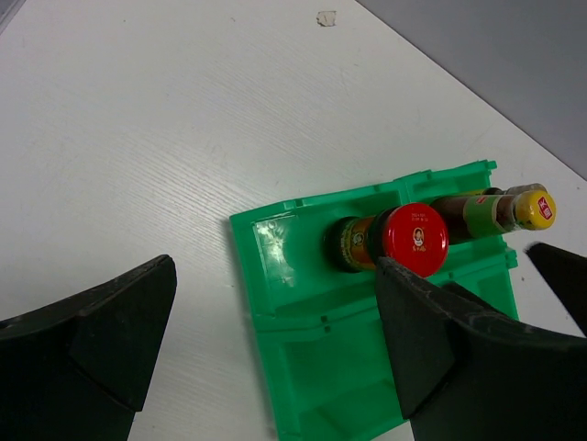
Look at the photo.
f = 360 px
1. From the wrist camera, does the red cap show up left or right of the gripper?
Right.
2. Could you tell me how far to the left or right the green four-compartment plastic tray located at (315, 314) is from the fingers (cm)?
Right by 3 centimeters.
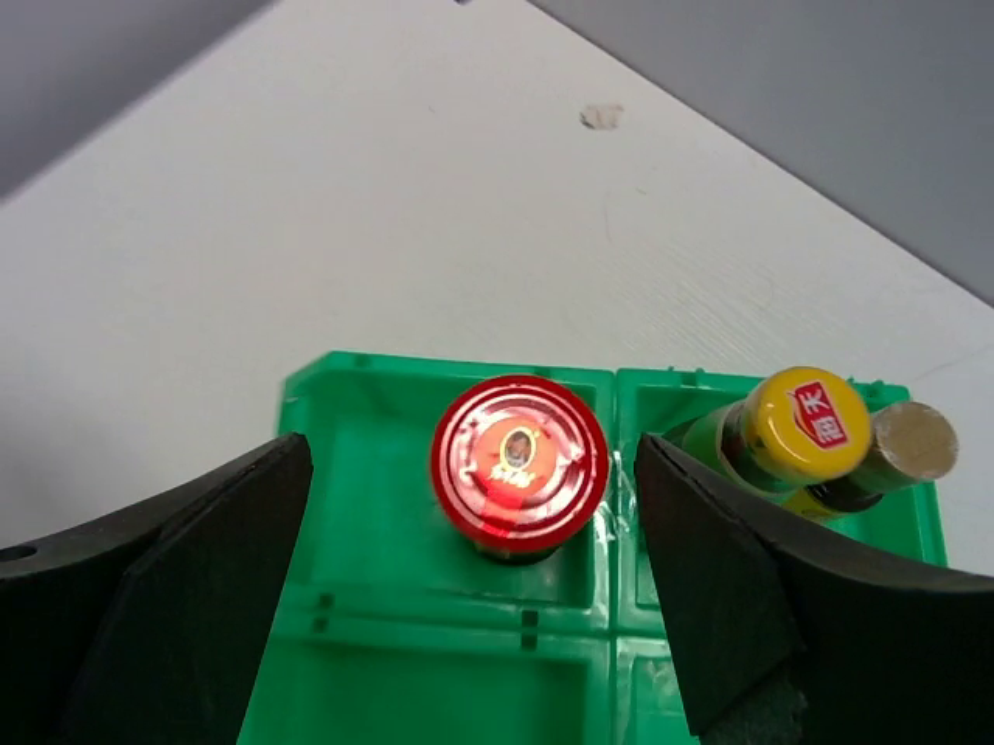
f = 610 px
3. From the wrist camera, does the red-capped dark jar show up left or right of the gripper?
Right.
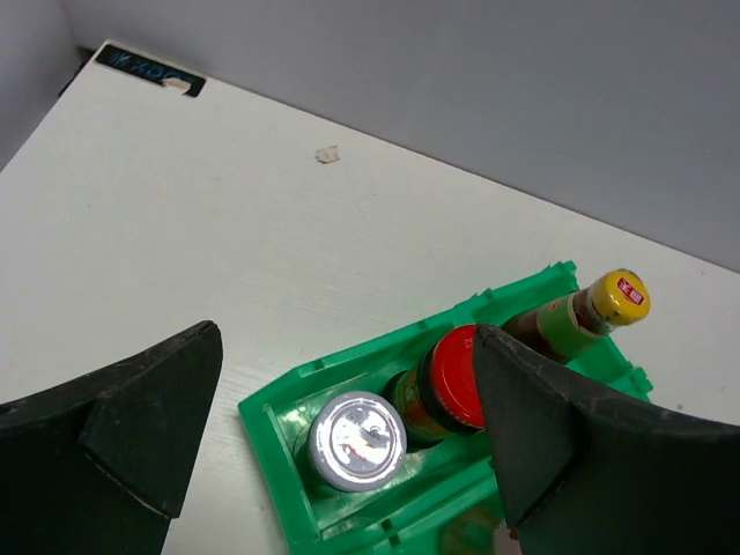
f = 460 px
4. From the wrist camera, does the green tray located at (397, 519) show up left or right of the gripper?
Right.
